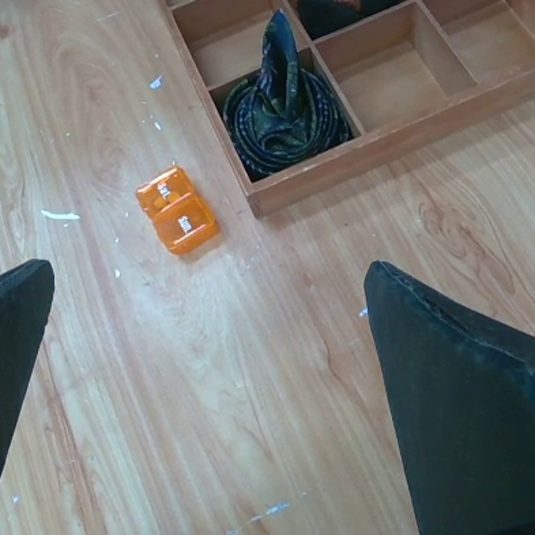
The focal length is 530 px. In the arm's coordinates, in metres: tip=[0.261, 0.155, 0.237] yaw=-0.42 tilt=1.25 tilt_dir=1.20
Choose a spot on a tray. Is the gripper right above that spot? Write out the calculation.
Tray: pixel (483, 36)
Where the gripper would land: (267, 359)
Error right in the image ≈ 0.175 m
Error up in the image ≈ 0.239 m
Image right, in the arm's axes = (cos(yaw), sin(yaw)) = (cos(-0.42), sin(-0.42)) = (0.913, -0.408)
Image up, in the arm's axes = (-sin(yaw), cos(yaw)) = (0.408, 0.913)
Move = error right × image right + error up × image up = 0.175 × (0.913, -0.408) + 0.239 × (0.408, 0.913) = (0.257, 0.147) m
New position = tip + move = (0.261, 0.155) + (0.257, 0.147) = (0.518, 0.302) m
Distance to move = √(0.257² + 0.147²) = 0.296 m
Lined up (within 0.02 m)? 0.296 ≥ 0.02, so no
